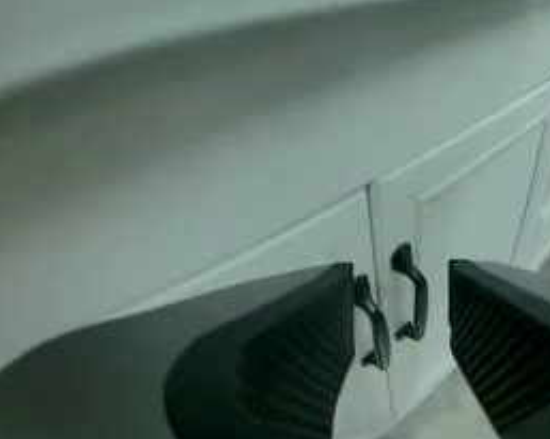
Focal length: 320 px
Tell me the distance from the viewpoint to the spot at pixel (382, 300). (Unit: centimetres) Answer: The spot at pixel (382, 300) sits about 23.2 cm away.
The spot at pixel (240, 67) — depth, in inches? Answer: The depth is 4.0 in.
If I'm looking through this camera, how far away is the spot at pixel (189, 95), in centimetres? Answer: Depth: 10.0 cm.
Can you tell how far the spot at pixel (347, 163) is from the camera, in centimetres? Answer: The camera is 14.7 cm from the spot at pixel (347, 163).
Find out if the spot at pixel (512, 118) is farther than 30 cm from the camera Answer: no
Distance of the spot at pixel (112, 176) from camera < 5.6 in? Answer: yes
